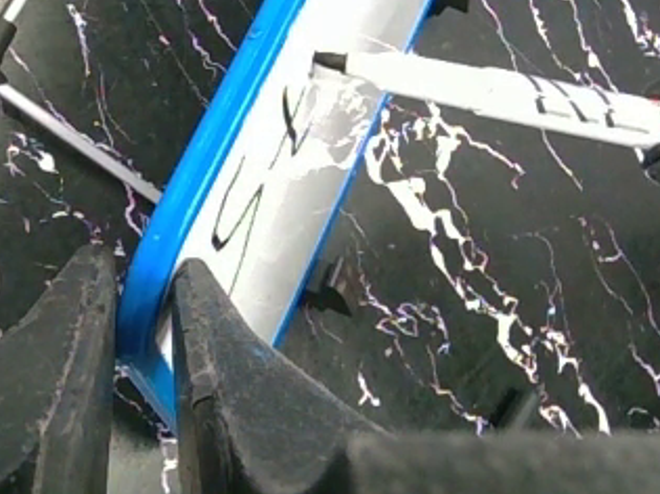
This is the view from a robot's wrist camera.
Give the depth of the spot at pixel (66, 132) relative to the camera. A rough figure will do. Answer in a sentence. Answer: Its depth is about 31 cm.
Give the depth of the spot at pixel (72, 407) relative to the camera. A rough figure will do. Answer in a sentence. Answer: Its depth is about 8 cm.
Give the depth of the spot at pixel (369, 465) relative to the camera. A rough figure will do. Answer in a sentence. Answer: Its depth is about 4 cm.
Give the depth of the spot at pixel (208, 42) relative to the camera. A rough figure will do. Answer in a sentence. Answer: Its depth is about 35 cm.
